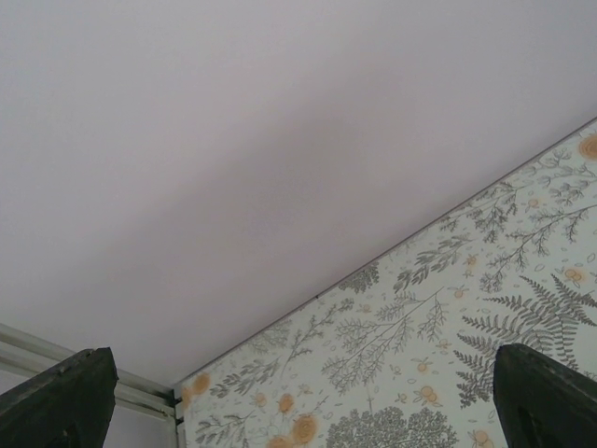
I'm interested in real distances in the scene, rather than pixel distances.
* **point (589, 287) to point (412, 423) dist:** 21.0 cm
* **point (238, 296) to point (383, 354) dist:** 18.9 cm
* **point (463, 175) to point (443, 427) dist:** 28.0 cm
